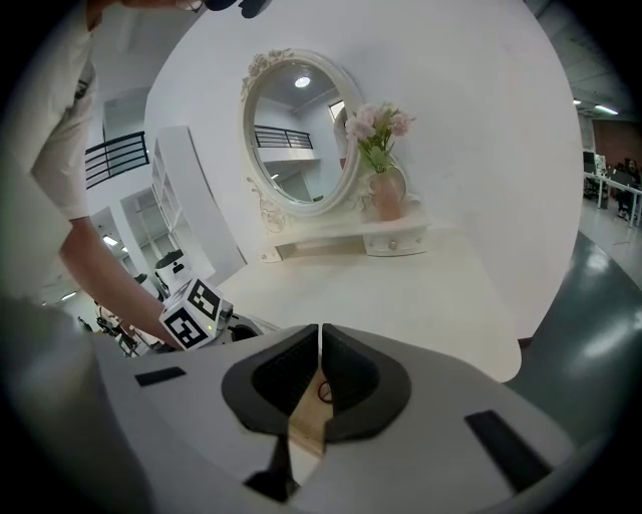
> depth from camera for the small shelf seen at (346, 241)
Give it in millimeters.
585 mm.
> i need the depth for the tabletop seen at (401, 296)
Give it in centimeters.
28.5 cm.
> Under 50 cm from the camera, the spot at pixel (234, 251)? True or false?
False.
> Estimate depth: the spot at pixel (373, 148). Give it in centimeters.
29.1 cm.
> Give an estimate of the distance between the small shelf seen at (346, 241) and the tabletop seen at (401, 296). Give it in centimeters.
33.8 cm.
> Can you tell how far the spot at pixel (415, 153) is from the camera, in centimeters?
34.2 cm.
